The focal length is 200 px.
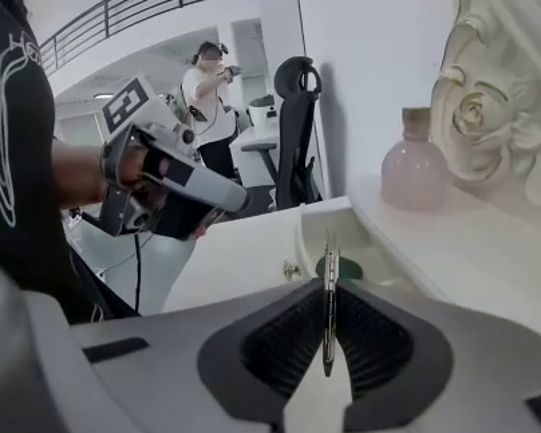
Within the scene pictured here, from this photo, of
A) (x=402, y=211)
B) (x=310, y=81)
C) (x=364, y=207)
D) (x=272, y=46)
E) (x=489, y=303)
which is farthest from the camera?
(x=272, y=46)

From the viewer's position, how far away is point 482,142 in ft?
0.36

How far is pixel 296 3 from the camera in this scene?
2.884 ft

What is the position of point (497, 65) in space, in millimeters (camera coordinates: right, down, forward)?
(191, -131, 71)

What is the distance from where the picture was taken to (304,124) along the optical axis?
0.85 metres

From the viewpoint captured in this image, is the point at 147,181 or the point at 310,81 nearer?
the point at 147,181

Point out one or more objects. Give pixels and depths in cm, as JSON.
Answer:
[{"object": "drawer", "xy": [300, 229], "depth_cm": 23.4}]

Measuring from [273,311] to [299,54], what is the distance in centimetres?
146.2

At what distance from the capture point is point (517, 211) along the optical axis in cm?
9.9

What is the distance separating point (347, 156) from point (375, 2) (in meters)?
0.54

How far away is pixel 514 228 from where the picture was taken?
0.10 meters

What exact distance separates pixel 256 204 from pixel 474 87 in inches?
44.26

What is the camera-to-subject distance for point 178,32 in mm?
2508

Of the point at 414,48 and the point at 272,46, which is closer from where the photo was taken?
the point at 414,48

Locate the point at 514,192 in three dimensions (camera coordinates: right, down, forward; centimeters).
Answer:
(22.0, -1.3, 9.8)

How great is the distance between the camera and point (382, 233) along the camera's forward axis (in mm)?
165

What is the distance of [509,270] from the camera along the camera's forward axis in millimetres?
82

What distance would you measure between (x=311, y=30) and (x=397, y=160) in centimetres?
110.9
